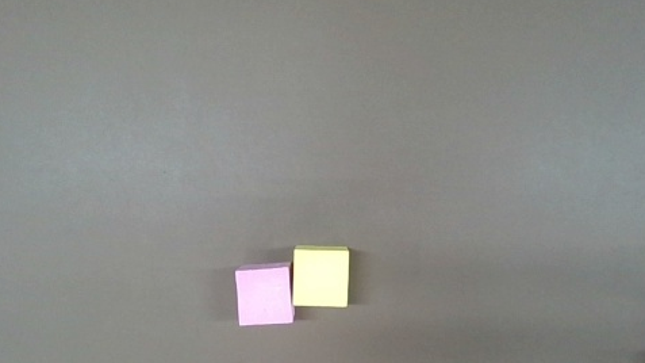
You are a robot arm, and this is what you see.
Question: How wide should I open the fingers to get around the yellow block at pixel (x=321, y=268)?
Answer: About 61 mm across.

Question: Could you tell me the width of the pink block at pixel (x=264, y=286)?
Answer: About 57 mm across.

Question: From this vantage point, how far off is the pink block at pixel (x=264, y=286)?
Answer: Depth: 577 mm.

